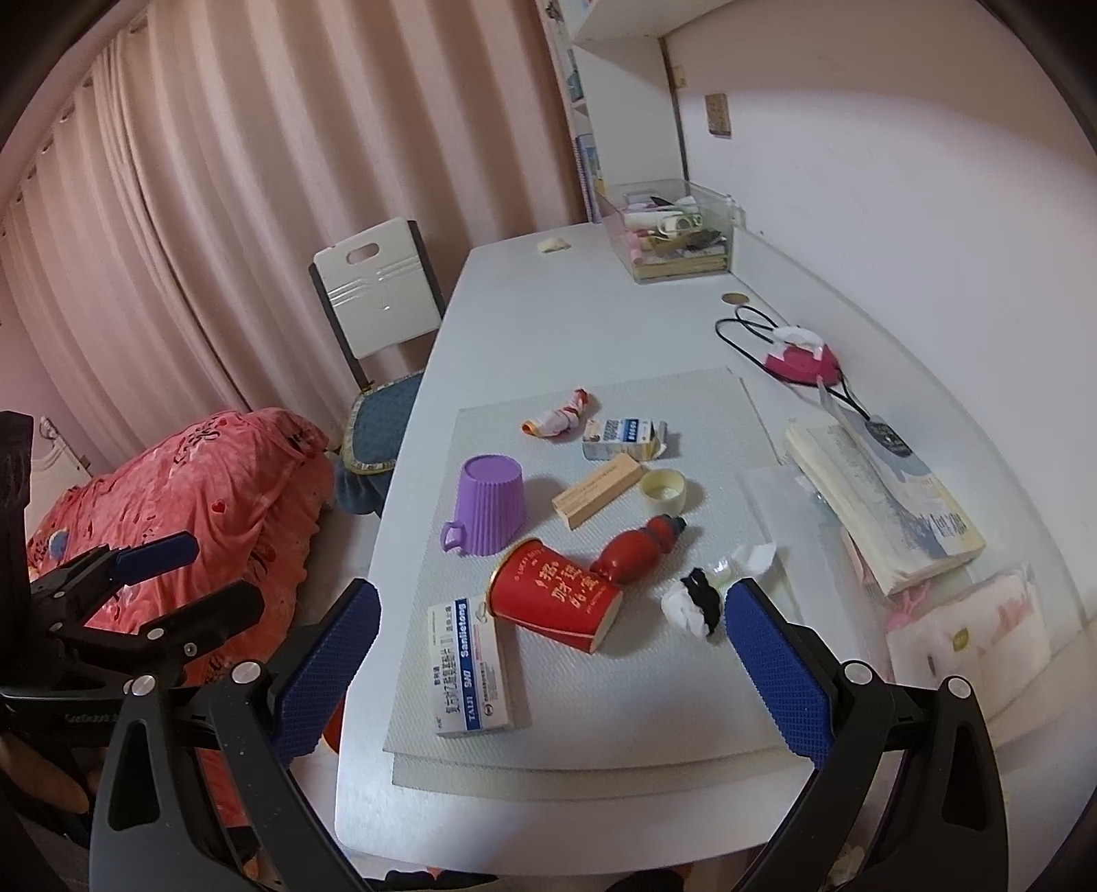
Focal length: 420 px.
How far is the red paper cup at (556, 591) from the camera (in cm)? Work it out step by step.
Actual size ≈ 5.5 cm
Edge pixels: (533, 631), (573, 563)
Size in the image = sqrt((573 - 533)^2 + (631 - 563)^2) = 79 px
Depth = focal length * actual size / size in the image = 420 * 5.5 / 79 = 29.2 cm
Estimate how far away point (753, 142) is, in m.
0.470
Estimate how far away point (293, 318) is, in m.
1.365
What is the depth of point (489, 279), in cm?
90.8
